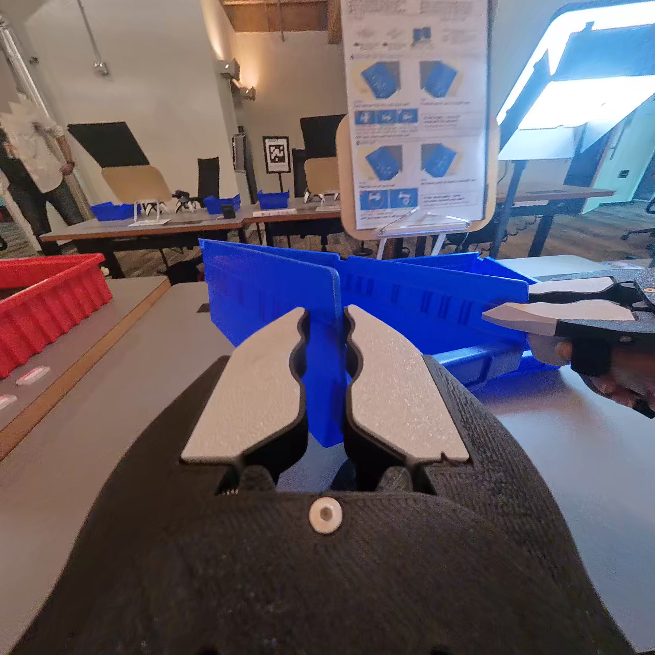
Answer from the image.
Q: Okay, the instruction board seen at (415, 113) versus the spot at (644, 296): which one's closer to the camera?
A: The nearer one is the spot at (644, 296).
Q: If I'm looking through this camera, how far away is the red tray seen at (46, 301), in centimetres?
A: Roughly 49.3 centimetres.
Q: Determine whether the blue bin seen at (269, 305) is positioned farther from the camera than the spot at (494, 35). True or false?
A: false
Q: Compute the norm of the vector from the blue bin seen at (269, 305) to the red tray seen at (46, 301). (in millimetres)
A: It's about 555 millimetres.
